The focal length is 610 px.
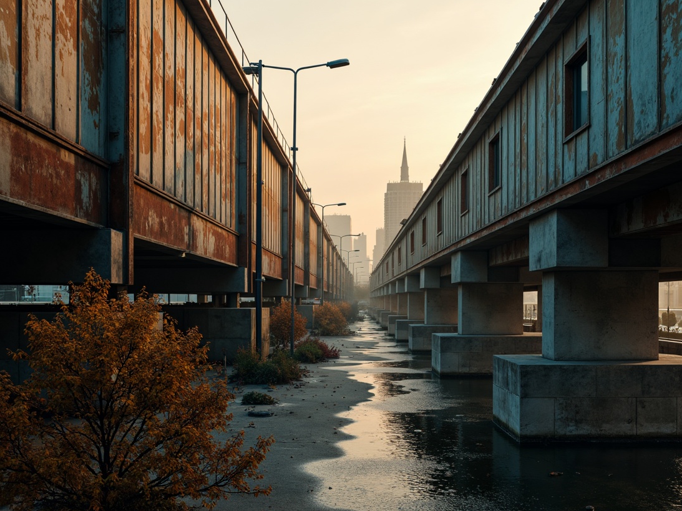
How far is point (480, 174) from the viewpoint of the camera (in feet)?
57.4

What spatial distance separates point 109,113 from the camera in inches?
452

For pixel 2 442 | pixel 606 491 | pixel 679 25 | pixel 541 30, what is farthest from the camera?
pixel 541 30

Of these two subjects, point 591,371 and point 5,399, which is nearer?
point 5,399

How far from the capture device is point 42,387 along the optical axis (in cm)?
607

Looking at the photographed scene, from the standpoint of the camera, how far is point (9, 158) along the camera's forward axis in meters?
8.05

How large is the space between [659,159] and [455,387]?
1303 centimetres

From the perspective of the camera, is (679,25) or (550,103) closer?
(679,25)

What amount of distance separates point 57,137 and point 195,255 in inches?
320

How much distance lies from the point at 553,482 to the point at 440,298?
2257cm

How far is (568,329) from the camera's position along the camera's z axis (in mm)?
12518

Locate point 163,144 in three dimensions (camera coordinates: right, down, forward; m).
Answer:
(-4.04, -2.53, 13.97)

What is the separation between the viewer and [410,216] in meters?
35.5

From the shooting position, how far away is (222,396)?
21.7 feet

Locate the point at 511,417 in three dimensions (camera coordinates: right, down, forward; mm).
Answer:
(3439, 3282, 12350)

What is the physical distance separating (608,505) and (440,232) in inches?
697

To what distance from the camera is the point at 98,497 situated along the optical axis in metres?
5.96

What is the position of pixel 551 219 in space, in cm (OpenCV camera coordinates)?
(417, -71, 1215)

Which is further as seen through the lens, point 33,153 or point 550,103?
point 550,103

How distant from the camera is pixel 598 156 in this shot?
9455 mm

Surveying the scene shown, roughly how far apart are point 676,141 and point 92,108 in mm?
9202

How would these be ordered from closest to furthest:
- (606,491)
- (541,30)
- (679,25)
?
(679,25), (606,491), (541,30)

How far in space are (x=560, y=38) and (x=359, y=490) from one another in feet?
28.4
